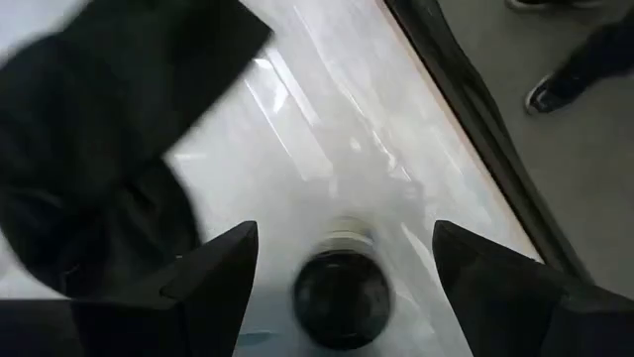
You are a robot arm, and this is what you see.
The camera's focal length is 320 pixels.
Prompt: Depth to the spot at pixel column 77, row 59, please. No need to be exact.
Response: 23 cm.

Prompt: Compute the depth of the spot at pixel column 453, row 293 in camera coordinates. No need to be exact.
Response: 9 cm.

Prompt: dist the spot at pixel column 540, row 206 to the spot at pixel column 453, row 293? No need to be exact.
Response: 19 cm.

